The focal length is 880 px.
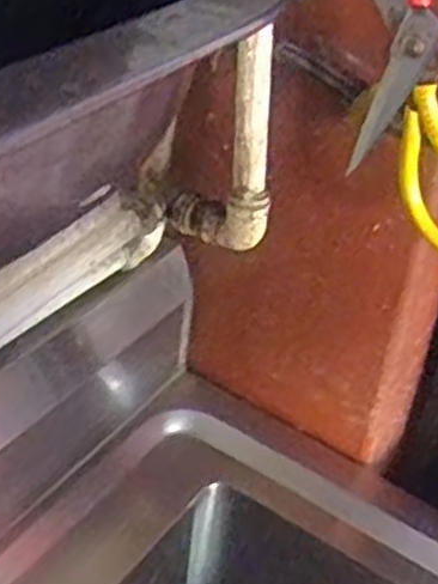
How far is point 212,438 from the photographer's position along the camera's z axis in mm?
693

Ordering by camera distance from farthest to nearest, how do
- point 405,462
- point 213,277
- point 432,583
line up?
point 405,462
point 213,277
point 432,583

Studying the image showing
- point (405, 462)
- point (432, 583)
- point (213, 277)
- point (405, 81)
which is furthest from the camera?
point (405, 462)

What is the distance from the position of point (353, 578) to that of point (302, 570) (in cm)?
4.2

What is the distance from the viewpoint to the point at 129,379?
0.74 meters

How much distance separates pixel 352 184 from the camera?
1.904ft

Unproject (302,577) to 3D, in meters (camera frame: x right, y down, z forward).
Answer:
(0.063, 0.214, 0.668)

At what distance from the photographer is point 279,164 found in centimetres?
58.8

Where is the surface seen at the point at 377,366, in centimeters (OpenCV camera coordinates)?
(11.6, 5.5, 64.0)

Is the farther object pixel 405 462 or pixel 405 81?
pixel 405 462

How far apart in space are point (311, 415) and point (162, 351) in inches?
5.16

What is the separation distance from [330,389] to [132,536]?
252 mm

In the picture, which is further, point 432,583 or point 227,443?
point 227,443

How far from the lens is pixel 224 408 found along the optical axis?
0.74 metres

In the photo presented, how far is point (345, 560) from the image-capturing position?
0.64 meters

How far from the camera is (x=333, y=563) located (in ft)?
2.12

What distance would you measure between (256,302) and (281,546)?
0.602 feet

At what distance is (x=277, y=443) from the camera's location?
698 millimetres

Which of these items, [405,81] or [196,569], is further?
[196,569]

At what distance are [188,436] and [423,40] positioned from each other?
0.37 meters

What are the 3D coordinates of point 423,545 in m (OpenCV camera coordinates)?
(0.148, 0.184, 0.639)

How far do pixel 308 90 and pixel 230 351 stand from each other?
9.77 inches

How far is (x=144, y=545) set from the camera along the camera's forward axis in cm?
80.5
